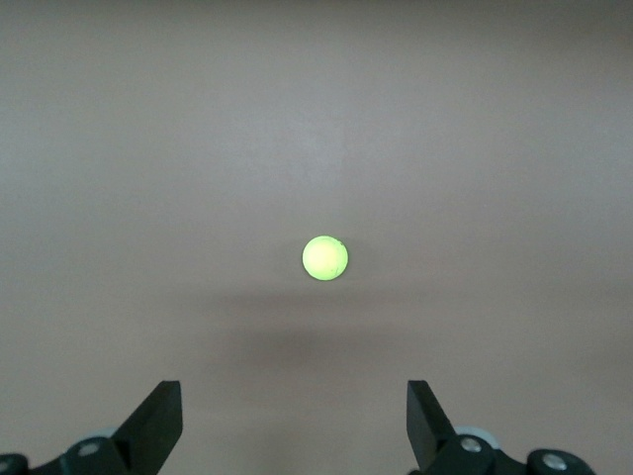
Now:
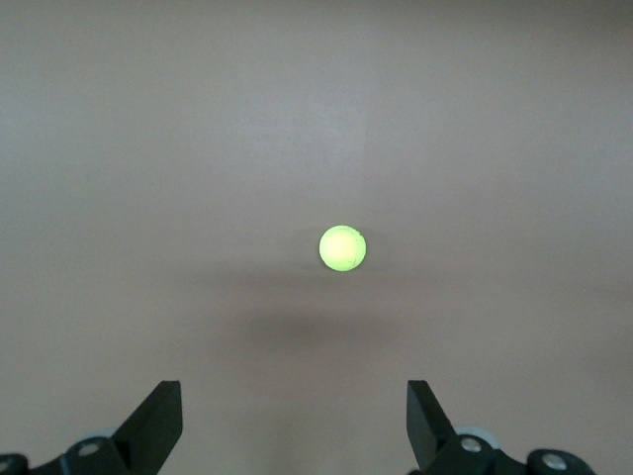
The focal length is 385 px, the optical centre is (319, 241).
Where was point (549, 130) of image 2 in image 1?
[518, 137]
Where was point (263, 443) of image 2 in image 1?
[255, 456]
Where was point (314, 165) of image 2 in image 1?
[294, 179]
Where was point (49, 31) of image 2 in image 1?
[37, 60]
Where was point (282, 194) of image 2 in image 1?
[265, 208]
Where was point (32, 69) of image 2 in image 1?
[20, 97]
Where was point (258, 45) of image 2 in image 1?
[237, 66]
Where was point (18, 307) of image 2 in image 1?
[7, 328]
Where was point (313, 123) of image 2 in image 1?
[292, 138]
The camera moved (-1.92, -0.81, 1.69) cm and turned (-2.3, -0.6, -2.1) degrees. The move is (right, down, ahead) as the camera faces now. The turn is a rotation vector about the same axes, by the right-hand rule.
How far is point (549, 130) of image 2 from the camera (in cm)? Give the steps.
Same point in image 1: (518, 137)
Lens distortion: small
With the camera's turn undone = (518, 137) rotated by (2.3, 0.6, 2.1) degrees = (529, 127)
Parallax in x = 529 - 549 = -20 px
Pixels from centre = 529 - 319 = 210 px
Depth = (focal length · move right - pixels from centre · move ahead) / parallax = (385 · (-1.92) - 210 · 1.69) / (-20) = (-739.2 - 354.9) / (-20) = -1094.1 / (-20) = 54.7 cm
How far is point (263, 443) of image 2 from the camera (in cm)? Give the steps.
Same point in image 1: (255, 456)
Lens distortion: small
With the camera's turn undone = (255, 456) rotated by (2.3, 0.6, 2.1) degrees = (253, 433)
Parallax in x = 253 - 263 = -10 px
Pixels from centre = 253 - 319 = -66 px
Depth = (focal length · move right - pixels from centre · move ahead) / parallax = (385 · (-1.92) - (-66) · 1.69) / (-10) = (-739.2 - (-111.54)) / (-10) = -627.66 / (-10) = 62.8 cm
